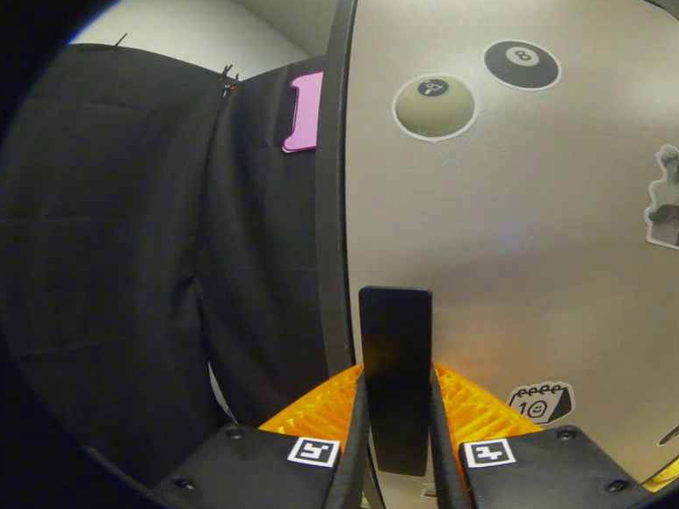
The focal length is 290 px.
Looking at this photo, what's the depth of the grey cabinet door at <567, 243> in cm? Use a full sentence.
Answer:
From where the picture was taken, the grey cabinet door at <567, 243> is about 9.2 centimeters away.
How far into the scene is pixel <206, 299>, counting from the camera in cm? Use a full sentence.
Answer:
Seen from the camera, pixel <206, 299> lies at a depth of 101.7 centimeters.
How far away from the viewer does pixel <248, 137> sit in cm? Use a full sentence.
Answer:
Along the camera's viewing axis, pixel <248, 137> is 97.5 centimeters out.
